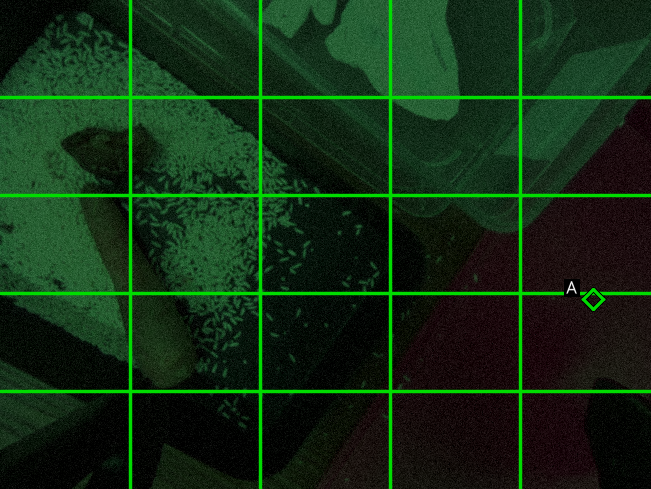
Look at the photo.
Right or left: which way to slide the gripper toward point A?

right

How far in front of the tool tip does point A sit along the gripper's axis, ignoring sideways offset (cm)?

22.5

